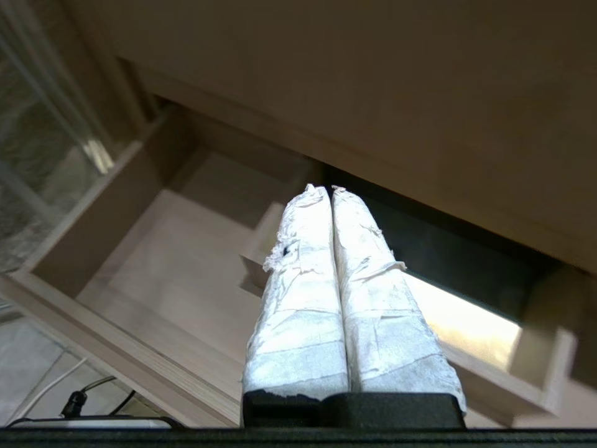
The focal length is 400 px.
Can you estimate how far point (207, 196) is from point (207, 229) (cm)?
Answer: 6.4 cm.
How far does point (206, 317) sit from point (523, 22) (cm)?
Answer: 51.7 cm.
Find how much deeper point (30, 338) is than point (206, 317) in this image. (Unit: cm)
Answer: 22.6 cm.
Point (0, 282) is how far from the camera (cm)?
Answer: 45.2 cm.
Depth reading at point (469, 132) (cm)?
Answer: 36.4 cm.
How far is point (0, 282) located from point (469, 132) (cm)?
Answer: 51.8 cm.
